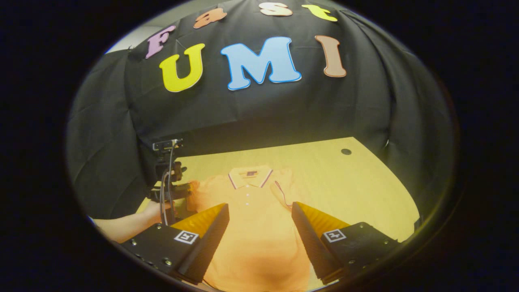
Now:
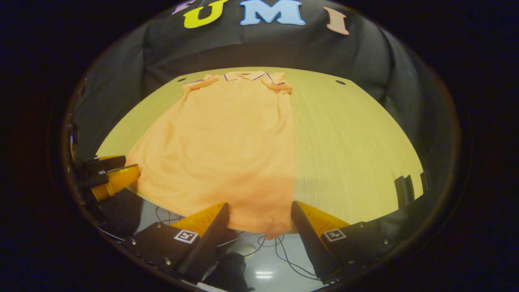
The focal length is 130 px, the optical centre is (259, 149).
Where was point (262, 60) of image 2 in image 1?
[262, 140]
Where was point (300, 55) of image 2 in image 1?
[301, 126]
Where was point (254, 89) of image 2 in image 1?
[268, 209]
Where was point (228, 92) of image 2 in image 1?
[243, 216]
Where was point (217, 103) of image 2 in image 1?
[238, 235]
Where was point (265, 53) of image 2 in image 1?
[264, 131]
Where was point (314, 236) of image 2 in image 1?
on the gripper
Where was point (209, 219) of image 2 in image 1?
on the gripper
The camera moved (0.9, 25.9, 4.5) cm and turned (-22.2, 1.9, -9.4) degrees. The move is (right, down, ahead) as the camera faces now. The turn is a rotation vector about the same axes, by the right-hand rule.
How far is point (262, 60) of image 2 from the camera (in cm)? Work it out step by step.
Same point in image 1: (262, 140)
Lens distortion: too large to triangulate
Depth by eye: about 56.3 cm
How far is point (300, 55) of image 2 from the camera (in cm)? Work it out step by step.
Same point in image 1: (301, 126)
Lens distortion: too large to triangulate
Depth by eye: about 51.1 cm
